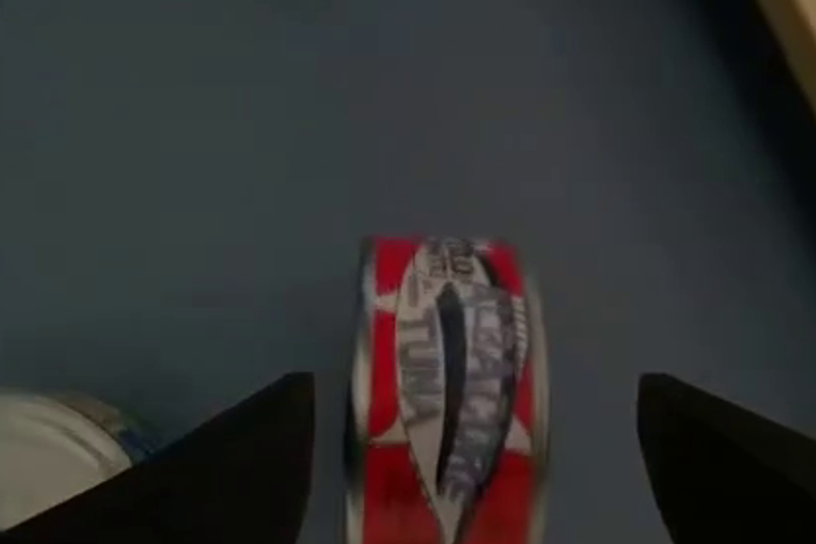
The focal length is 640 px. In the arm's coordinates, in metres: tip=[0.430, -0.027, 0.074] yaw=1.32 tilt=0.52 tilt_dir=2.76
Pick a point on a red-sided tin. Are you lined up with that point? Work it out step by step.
Red-sided tin: at (445, 421)
Spot straight below the gripper: (478, 396)
Offset right in the image ≈ -0.006 m
Offset up in the image ≈ -0.004 m
Image right, in the arm's axes = (cos(yaw), sin(yaw)) = (cos(1.32), sin(1.32)) = (0.248, 0.969)
Image up, in the arm's axes = (-sin(yaw), cos(yaw)) = (-0.969, 0.248)
Move = offset right × image right + offset up × image up = -0.006 × (0.248, 0.969) + (-0.004) × (-0.969, 0.248) = (0.002, -0.007) m
Target = tip + move = (0.430, -0.027) + (0.002, -0.007) = (0.432, -0.034) m
Distance to move = √(0.002² + (-0.007)²) = 0.007 m
Lined up (within 0.02 m)? 0.007 < 0.02, so yes
